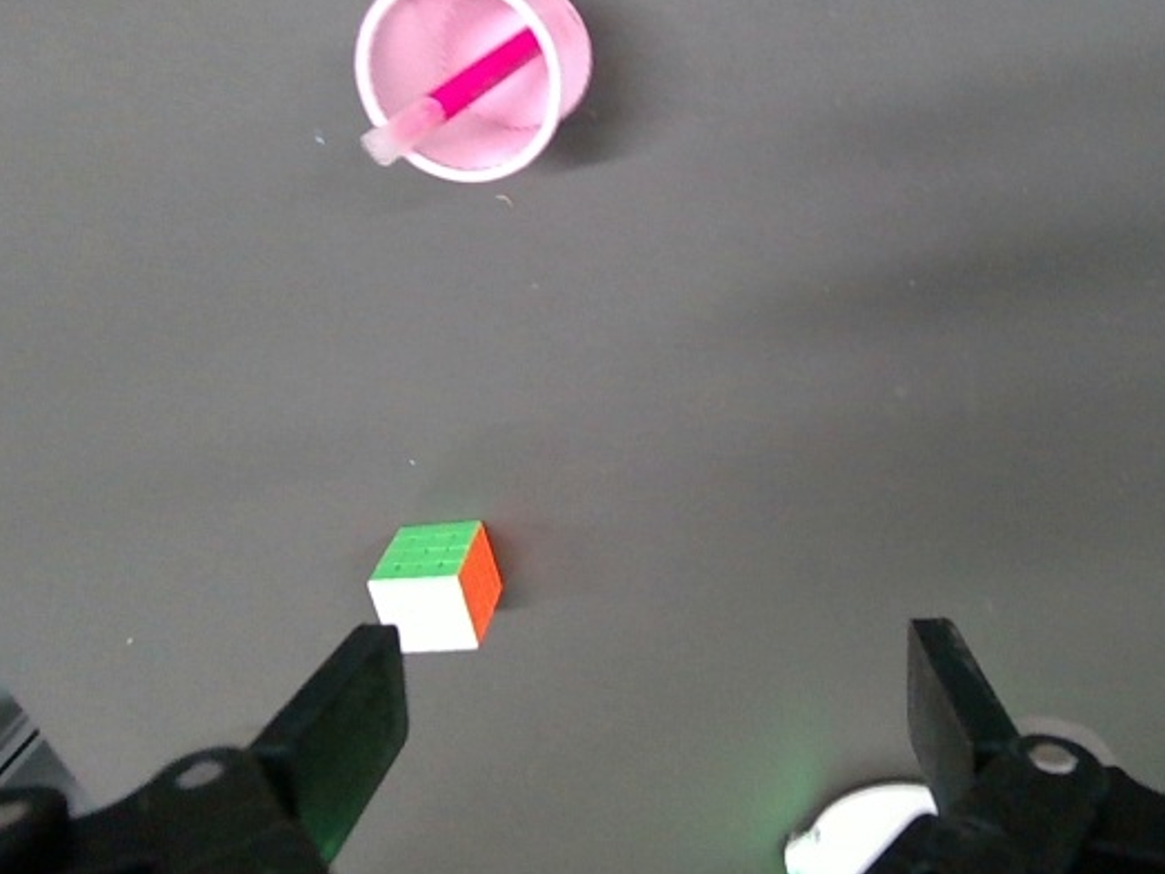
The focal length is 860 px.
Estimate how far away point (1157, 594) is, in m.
0.593
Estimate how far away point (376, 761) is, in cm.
14.0
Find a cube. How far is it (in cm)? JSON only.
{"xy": [436, 586], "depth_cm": 54.6}
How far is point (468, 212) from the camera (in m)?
0.503
